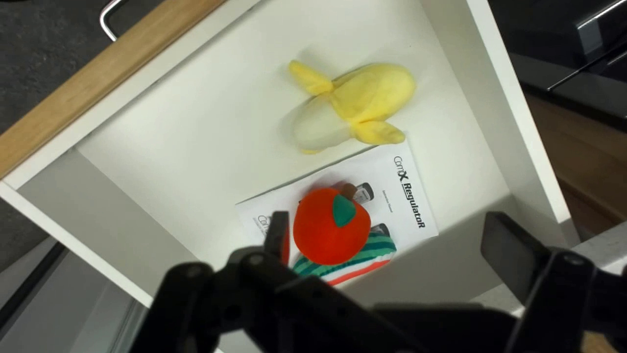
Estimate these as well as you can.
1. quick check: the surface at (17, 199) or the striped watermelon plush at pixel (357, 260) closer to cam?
That's the surface at (17, 199).
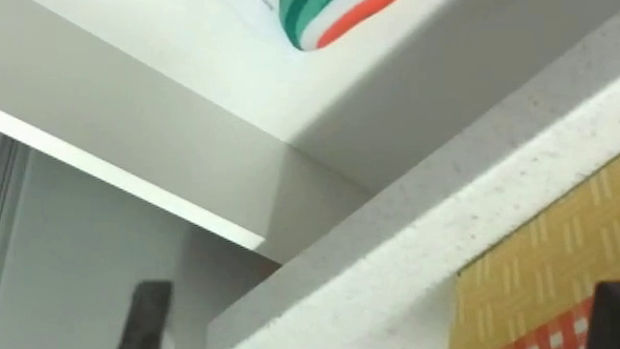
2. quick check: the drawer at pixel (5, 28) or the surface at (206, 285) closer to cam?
That's the drawer at pixel (5, 28).
